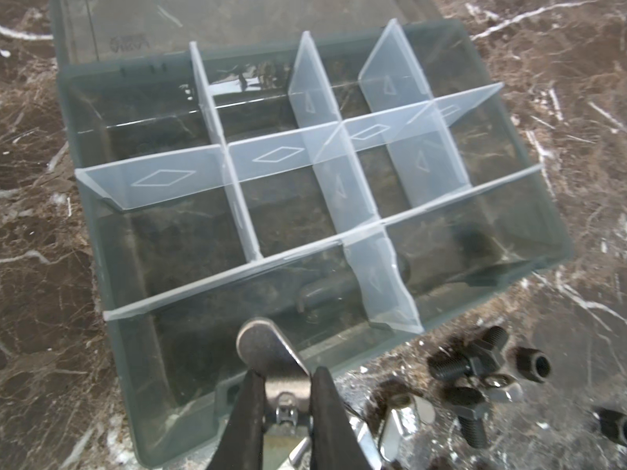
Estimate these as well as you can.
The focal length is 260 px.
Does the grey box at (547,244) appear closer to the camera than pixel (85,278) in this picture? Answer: nope
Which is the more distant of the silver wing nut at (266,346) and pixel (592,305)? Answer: pixel (592,305)
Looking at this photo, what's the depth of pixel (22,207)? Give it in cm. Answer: 15 cm
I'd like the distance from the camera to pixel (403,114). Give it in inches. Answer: 7 in
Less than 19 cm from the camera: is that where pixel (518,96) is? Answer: nope
